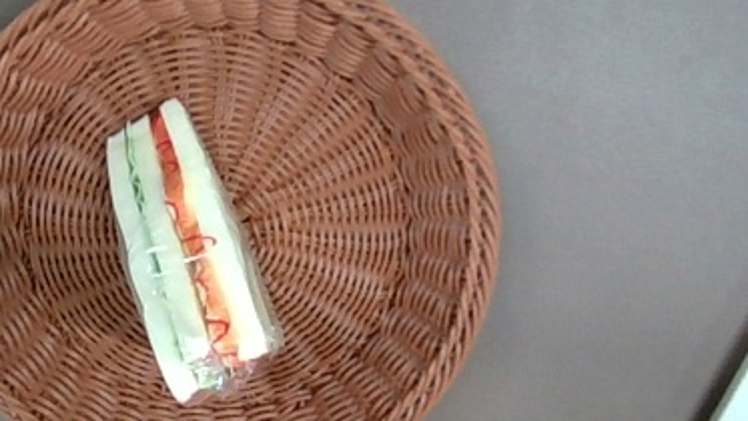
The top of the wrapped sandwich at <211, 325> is 5 inches above the table.
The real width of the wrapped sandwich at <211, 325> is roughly 2 inches.
